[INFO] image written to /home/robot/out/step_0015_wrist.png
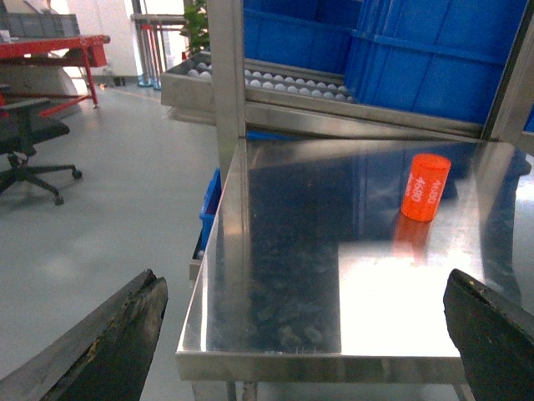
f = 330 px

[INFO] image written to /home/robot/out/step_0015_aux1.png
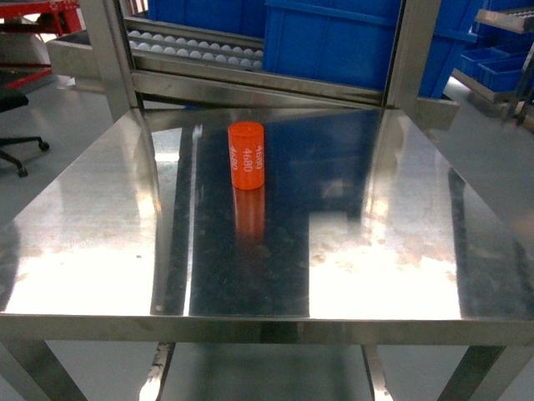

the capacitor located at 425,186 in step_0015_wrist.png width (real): 4.7 centimeters.
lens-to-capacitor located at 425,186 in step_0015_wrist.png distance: 43.9 centimeters.
